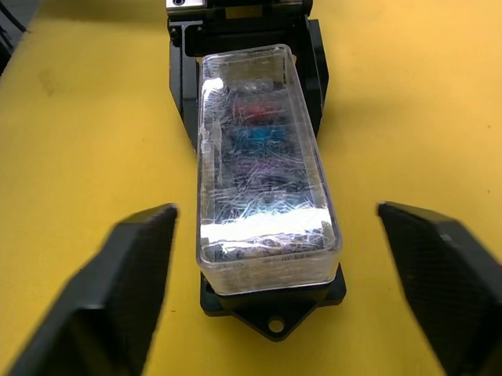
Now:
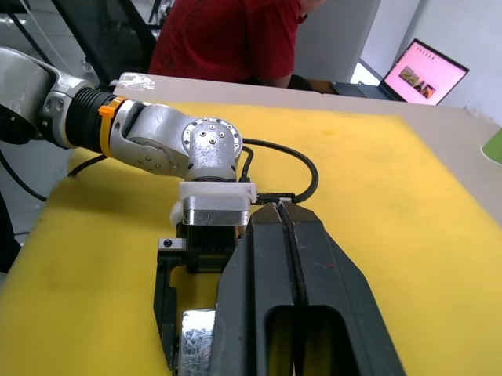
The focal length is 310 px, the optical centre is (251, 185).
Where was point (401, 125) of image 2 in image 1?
out of view
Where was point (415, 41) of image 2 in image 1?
out of view
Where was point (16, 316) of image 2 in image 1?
[11, 120]
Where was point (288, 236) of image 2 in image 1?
on the gripper
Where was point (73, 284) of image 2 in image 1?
[74, 89]
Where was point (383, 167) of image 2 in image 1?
out of view
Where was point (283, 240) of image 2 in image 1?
on the gripper
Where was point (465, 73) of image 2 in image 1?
out of view
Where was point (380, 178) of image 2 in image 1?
out of view
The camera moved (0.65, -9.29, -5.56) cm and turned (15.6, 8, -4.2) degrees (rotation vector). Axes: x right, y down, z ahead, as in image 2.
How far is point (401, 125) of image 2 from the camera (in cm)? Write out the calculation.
In image 1: out of view, so can't triangulate
Depth by eye ≈ 53.2 cm
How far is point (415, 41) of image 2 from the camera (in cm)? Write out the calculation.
In image 1: out of view, so can't triangulate
Depth by eye ≈ 119.9 cm
